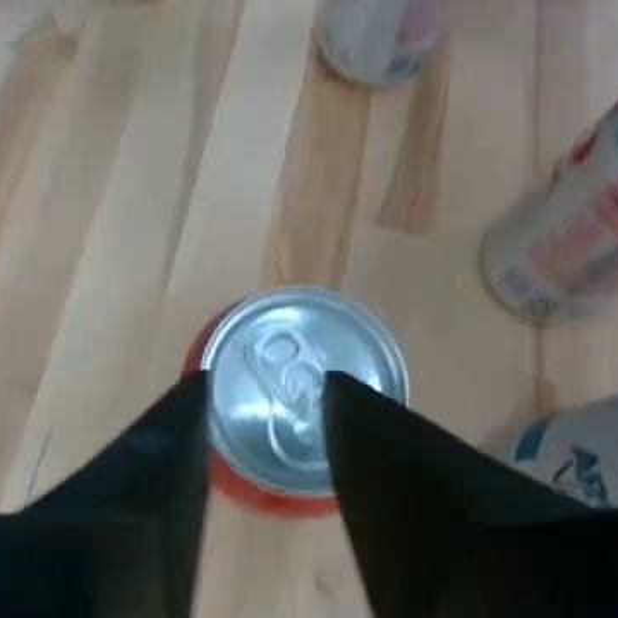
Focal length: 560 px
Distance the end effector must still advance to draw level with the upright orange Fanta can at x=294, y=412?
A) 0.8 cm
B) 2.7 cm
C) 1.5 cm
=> B) 2.7 cm
